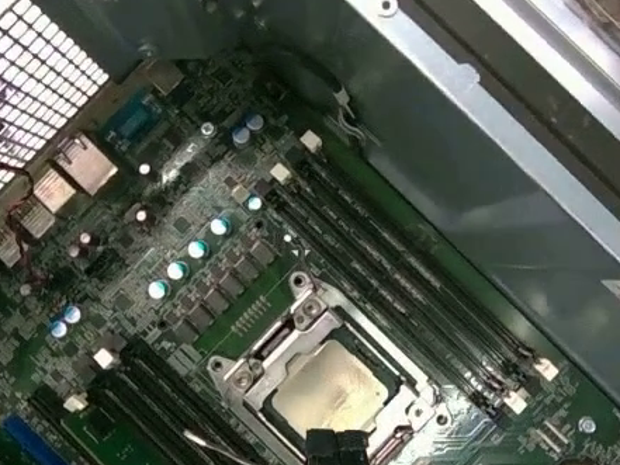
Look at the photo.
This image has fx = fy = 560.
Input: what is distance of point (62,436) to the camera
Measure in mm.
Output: 258 millimeters
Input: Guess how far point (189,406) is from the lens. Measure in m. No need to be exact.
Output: 0.26 meters
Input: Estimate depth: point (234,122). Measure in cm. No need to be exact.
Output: 27 centimeters
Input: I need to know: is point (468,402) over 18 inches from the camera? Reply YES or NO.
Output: NO
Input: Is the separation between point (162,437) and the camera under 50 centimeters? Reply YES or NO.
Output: YES
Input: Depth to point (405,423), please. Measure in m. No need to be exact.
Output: 0.26 meters
